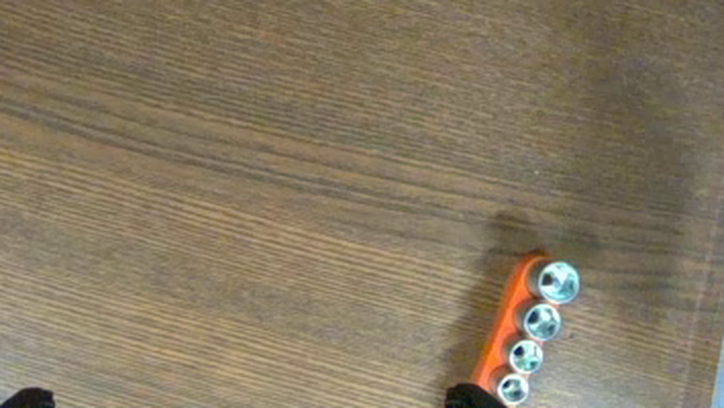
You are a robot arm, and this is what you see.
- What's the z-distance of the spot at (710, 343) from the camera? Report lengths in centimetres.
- 29.7 centimetres.
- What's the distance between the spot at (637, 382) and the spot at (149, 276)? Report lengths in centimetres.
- 20.4 centimetres.
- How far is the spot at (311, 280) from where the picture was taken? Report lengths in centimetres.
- 27.1 centimetres.
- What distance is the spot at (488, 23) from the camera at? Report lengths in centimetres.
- 28.2 centimetres.
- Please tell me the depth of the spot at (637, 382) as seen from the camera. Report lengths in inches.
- 11.5 inches.
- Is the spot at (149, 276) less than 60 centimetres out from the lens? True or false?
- True.
